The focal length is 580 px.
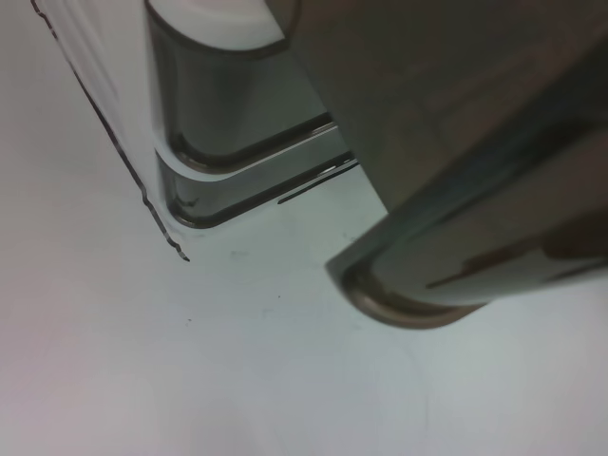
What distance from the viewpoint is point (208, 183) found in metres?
0.240

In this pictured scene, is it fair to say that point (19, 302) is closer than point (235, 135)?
No

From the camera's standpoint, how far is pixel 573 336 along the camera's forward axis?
0.323 meters

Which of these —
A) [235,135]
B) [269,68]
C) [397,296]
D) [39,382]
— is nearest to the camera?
[397,296]

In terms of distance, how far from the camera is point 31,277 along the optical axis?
11.74 inches

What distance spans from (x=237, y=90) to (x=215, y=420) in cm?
20.1

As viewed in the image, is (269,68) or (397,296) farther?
(269,68)

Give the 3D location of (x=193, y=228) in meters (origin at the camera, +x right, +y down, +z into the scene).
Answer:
(-0.056, -0.003, 0.296)

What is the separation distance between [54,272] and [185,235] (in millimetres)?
68

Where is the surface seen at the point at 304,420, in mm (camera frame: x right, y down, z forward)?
(1, 97, 305)

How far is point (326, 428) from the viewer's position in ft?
1.004

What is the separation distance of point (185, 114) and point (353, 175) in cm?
16.1

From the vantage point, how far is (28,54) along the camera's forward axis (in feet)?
1.005

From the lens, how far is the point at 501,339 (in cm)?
31.9

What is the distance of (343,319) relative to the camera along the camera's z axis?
312 mm

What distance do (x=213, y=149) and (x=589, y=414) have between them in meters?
0.258

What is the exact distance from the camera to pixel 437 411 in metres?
0.313

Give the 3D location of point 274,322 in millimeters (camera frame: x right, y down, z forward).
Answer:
(-16, 47, 308)

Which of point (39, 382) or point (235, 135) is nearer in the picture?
point (235, 135)

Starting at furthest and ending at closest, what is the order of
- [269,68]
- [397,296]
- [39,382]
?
[39,382] → [269,68] → [397,296]

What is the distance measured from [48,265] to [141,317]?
0.054 m

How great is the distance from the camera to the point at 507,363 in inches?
12.54

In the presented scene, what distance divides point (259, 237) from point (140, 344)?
83mm
